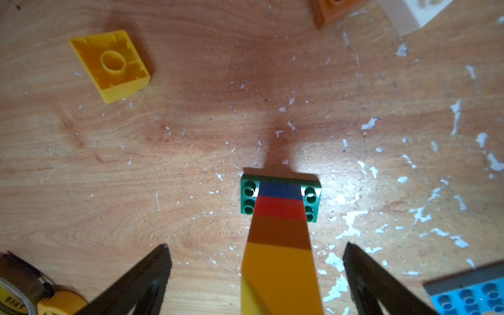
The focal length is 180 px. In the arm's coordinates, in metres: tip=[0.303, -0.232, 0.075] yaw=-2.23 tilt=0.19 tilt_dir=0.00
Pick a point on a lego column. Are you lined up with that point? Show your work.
Lego column: at (279, 231)
Where the gripper would land: (254, 252)
Gap right in the image ≈ 0.013 m
Gap up in the image ≈ 0.010 m
Image right, in the arm's axes = (cos(yaw), sin(yaw)) = (cos(-2.23), sin(-2.23)) = (-0.612, -0.790)
Image up, in the arm's axes = (-sin(yaw), cos(yaw)) = (0.790, -0.612)
Move = gap right * image right + gap up * image up = 0.013 * (-0.612, -0.790) + 0.010 * (0.790, -0.612) = (0.000, -0.016) m
Goal = tip + move = (0.303, -0.232) + (0.000, -0.016) = (0.303, -0.248) m
Distance to move = sqrt(0.000^2 + (-0.016)^2) = 0.016 m
Lined up (within 0.02 m)? 0.016 < 0.02, so yes
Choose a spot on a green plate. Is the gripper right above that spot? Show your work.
Green plate: at (248, 195)
Where the gripper would land: (254, 252)
Gap right in the image ≈ -0.011 m
Gap up in the image ≈ 0.001 m
Image right, in the arm's axes = (cos(yaw), sin(yaw)) = (cos(-2.23), sin(-2.23)) = (-0.612, -0.790)
Image up, in the arm's axes = (-sin(yaw), cos(yaw)) = (0.790, -0.612)
Move = gap right * image right + gap up * image up = -0.011 * (-0.612, -0.790) + 0.001 * (0.790, -0.612) = (0.008, 0.008) m
Goal = tip + move = (0.303, -0.232) + (0.008, 0.008) = (0.311, -0.224) m
Distance to move = sqrt(0.008^2 + 0.008^2) = 0.011 m
Lined up (within 0.02 m)? 0.011 < 0.02, so yes
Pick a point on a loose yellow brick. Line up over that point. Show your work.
Loose yellow brick: at (110, 65)
Where the gripper would land: (254, 252)
Gap right in the image ≈ -0.104 m
Gap up in the image ≈ 0.093 m
Image right, in the arm's axes = (cos(yaw), sin(yaw)) = (cos(-2.23), sin(-2.23)) = (-0.612, -0.790)
Image up, in the arm's axes = (-sin(yaw), cos(yaw)) = (0.790, -0.612)
Move = gap right * image right + gap up * image up = -0.104 * (-0.612, -0.790) + 0.093 * (0.790, -0.612) = (0.137, 0.025) m
Goal = tip + move = (0.303, -0.232) + (0.137, 0.025) = (0.440, -0.207) m
Distance to move = sqrt(0.137^2 + 0.025^2) = 0.139 m
Lined up before the move (within 0.02 m)? 0.139 >= 0.02, so no
